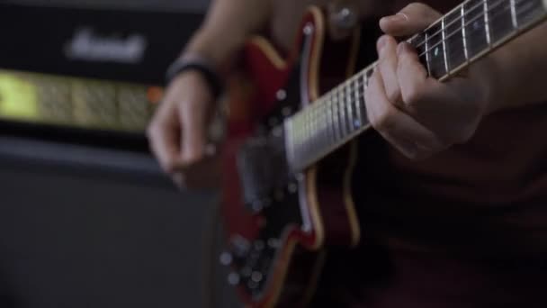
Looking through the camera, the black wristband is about 1.62 meters away.
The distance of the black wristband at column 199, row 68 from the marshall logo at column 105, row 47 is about 0.35 meters.
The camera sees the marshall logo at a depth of 1.91 meters.
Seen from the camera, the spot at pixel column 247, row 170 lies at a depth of 1.53 meters.
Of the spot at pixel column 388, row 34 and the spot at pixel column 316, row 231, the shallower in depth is the spot at pixel column 388, row 34.
